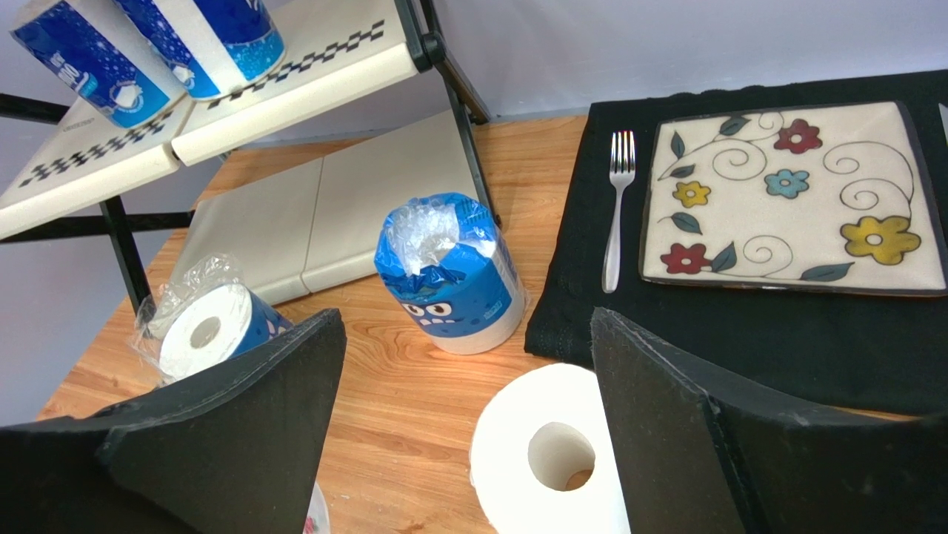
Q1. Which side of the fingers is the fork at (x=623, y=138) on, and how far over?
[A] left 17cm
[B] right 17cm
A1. [B]

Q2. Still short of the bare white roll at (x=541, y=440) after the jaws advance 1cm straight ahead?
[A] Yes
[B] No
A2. [A]

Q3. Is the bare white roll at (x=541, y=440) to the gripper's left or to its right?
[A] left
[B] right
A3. [B]

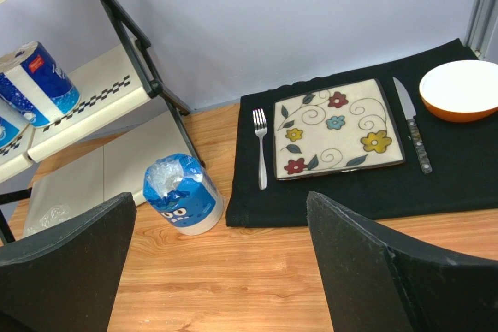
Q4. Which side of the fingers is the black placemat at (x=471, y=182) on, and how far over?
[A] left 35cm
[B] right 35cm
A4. [B]

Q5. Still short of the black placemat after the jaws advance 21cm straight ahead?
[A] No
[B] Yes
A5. [A]

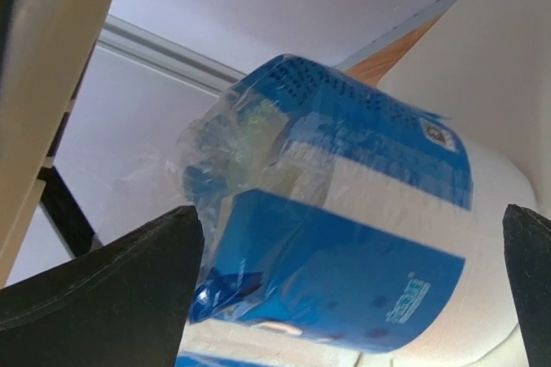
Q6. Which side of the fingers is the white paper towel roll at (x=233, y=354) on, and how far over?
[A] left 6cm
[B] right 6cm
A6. [A]

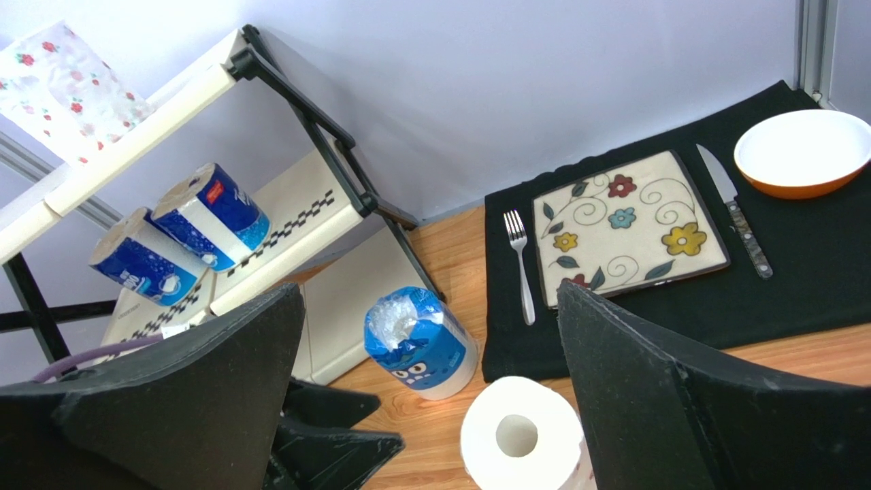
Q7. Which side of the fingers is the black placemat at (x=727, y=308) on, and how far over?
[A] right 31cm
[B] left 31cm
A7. [A]

